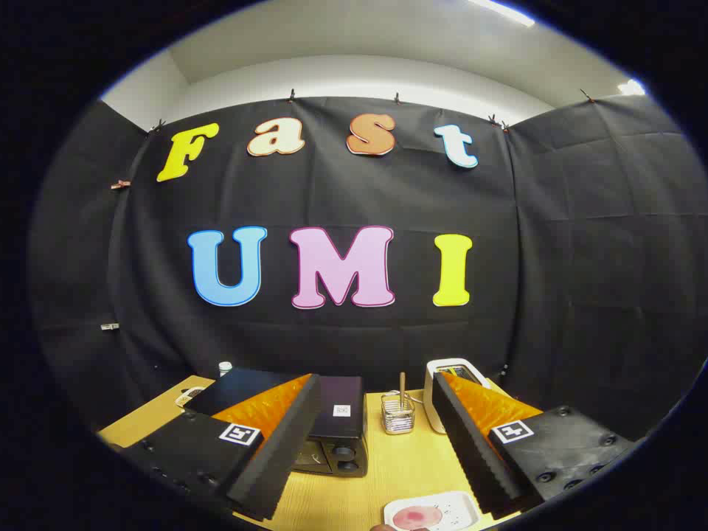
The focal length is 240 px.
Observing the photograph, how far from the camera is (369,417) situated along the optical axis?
0.543 meters

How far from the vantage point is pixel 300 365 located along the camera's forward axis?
0.796m

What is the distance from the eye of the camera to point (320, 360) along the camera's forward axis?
804 mm

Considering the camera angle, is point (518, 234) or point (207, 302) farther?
point (518, 234)

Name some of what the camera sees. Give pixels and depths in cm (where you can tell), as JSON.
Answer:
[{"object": "white plate", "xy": [437, 510]}, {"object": "toaster oven", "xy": [337, 428], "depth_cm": 29.1}, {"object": "white appliance", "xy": [434, 403]}, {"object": "wooden table", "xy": [375, 472]}, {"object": "small clear glass jar", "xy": [397, 413]}]

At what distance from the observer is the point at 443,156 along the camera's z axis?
906 mm

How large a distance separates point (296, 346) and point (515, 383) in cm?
102.8

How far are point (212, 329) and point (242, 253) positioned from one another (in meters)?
0.349

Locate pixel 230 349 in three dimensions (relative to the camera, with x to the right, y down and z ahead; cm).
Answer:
(-47.6, 35.1, 77.7)

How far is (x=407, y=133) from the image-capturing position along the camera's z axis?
2.933 feet

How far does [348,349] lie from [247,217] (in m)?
0.658

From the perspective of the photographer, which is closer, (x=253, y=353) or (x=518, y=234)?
(x=253, y=353)

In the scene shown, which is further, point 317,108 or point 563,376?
point 317,108

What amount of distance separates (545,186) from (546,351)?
33.57 inches

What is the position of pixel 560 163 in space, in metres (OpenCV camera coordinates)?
(0.900, -0.554, 0.687)

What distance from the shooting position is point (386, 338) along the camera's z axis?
2.721ft

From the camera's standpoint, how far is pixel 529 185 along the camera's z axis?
0.857m

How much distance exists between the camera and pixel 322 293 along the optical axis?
0.825 meters
